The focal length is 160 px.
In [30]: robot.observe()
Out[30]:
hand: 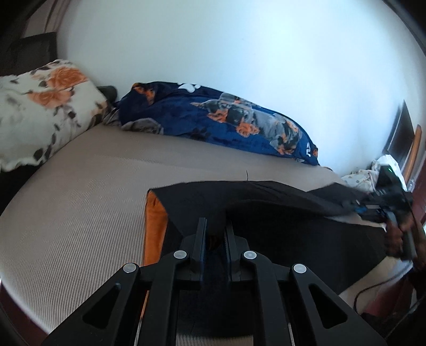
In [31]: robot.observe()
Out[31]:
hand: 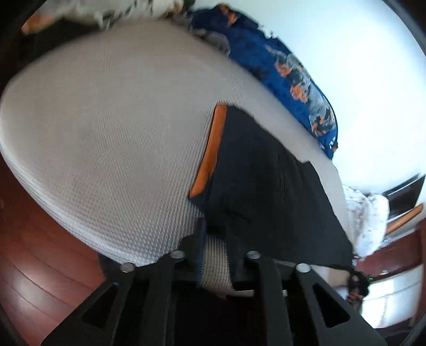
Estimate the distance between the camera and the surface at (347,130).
Roughly 64.8 cm
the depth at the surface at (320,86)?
Roughly 52.6 cm
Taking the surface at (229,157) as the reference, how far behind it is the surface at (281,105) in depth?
Roughly 29.0 cm
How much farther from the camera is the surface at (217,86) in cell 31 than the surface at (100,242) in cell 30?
11.7 cm
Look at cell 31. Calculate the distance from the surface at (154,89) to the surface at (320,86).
Roughly 71.5 cm
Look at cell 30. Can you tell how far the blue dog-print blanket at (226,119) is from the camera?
Roughly 49.5 cm
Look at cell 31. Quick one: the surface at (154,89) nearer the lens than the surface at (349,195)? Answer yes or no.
Yes
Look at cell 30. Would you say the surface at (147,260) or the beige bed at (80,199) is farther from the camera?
The beige bed at (80,199)
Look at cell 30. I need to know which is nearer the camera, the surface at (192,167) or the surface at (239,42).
The surface at (192,167)
